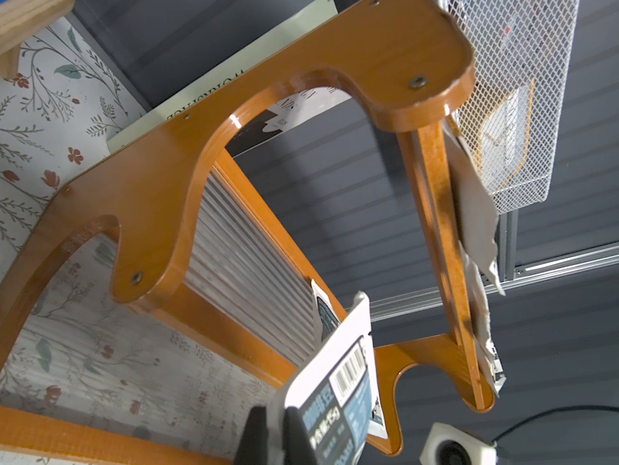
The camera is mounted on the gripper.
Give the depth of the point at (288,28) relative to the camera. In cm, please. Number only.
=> 27.5
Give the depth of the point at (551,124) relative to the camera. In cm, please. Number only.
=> 41.3
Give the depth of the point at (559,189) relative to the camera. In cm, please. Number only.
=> 63.9
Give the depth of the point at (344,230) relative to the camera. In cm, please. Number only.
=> 69.5
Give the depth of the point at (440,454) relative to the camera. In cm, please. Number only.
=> 19.7
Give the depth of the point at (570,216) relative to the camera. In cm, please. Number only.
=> 69.3
